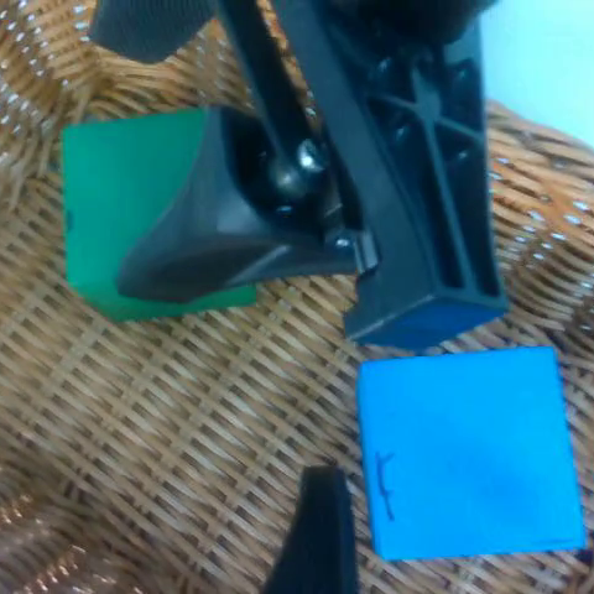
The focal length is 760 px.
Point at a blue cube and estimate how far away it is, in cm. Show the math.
Pixel: (468, 451)
Edge pixels: (362, 465), (572, 446)
Size in the image = √((572 − 362)² + (465 − 446)²) = 211 px
Real size ≈ 5.1 cm
Depth = focal length × real size / size in the image = 760 × 5.1 / 211 = 18.4 cm
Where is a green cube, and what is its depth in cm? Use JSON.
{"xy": [126, 204], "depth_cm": 21.7}
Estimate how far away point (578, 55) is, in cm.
28.3
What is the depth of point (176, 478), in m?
0.245
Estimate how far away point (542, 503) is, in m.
0.184
